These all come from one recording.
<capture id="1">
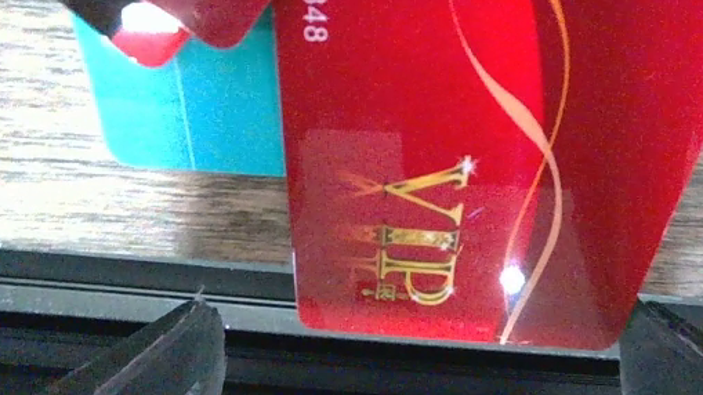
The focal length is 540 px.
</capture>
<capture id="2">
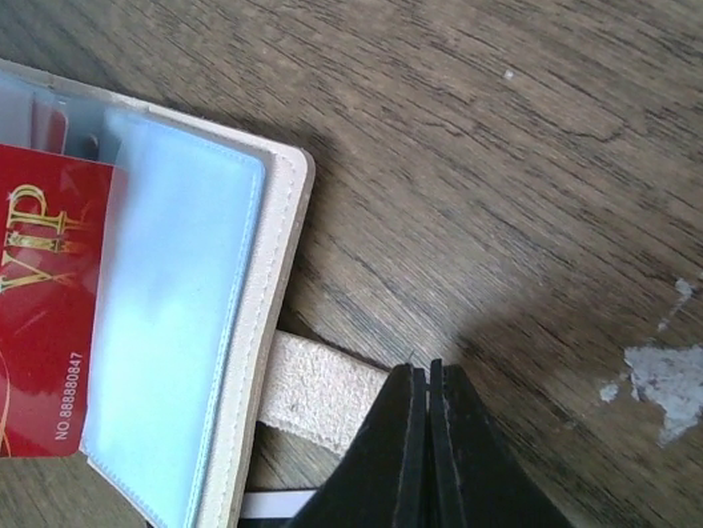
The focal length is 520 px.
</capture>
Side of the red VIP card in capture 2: left.
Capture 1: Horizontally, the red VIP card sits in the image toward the right.
